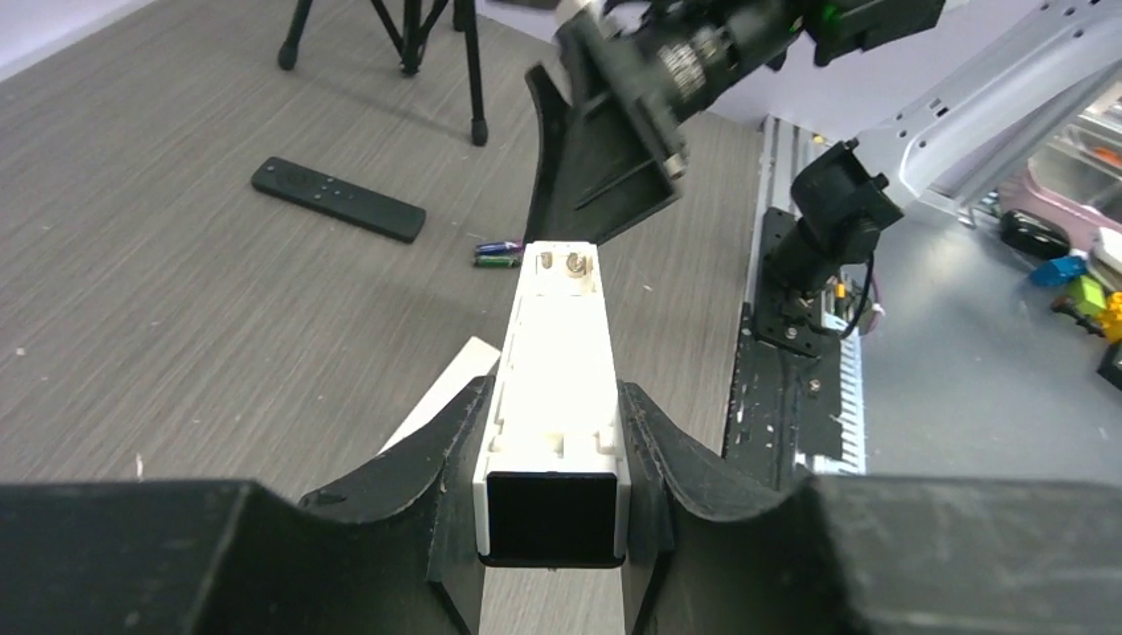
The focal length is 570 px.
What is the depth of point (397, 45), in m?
0.633
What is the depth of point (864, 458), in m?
0.500
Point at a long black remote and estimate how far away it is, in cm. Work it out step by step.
Location: (344, 201)
Opposite edges: (257, 170), (420, 228)
Span in the image = √((420 − 257)² + (228 − 170)²) = 173 px
Physical span ≈ 15.3 cm
Distance = focal length × physical span ÷ span in the image = 570 × 15.3 ÷ 173 = 50.4 cm
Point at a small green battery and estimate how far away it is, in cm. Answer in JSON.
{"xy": [484, 261], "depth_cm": 51.7}
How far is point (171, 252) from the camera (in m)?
0.450
